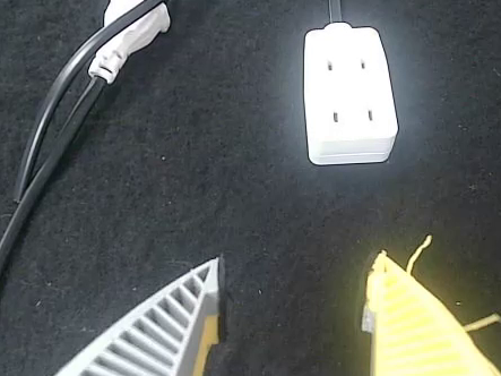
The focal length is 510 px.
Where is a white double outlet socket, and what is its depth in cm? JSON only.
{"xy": [352, 96], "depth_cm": 17.6}
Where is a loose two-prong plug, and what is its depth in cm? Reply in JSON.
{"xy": [130, 30], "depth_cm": 19.5}
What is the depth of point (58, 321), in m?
0.168
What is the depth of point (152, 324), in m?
0.106
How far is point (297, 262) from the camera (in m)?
0.175
